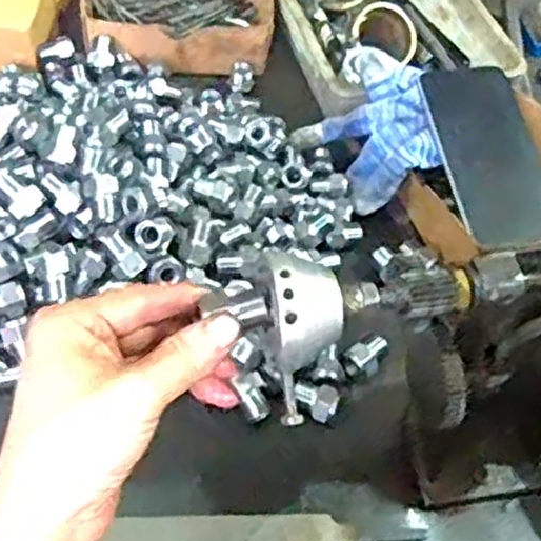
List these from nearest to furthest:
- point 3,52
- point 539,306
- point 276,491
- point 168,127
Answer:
point 539,306, point 276,491, point 168,127, point 3,52

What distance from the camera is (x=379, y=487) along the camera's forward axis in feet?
1.588

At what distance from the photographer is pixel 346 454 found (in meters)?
0.492

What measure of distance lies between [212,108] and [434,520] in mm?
364

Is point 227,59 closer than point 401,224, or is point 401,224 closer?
point 401,224

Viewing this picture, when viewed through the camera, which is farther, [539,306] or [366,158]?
[366,158]

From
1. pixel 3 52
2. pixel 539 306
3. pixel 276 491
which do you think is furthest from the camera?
pixel 3 52

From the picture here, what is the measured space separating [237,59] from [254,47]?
0.064ft

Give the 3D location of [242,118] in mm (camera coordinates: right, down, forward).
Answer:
(-23, -127, 647)

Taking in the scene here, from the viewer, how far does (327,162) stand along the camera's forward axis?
24.45 inches

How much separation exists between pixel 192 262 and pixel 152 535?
0.540 ft

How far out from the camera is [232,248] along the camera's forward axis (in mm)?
519

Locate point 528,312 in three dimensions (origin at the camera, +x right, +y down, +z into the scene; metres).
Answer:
(0.127, 0.020, 0.393)

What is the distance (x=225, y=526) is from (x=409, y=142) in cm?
30.7

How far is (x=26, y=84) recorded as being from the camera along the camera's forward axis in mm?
603

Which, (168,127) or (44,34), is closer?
(168,127)

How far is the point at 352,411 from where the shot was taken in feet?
1.652

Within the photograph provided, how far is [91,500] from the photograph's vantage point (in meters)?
0.294

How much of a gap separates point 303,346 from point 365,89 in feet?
1.066

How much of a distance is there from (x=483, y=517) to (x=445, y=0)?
1.556ft

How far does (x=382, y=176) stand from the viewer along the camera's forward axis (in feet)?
1.947

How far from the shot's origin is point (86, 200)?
497 millimetres

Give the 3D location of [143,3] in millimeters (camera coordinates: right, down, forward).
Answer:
(-119, -251, 718)
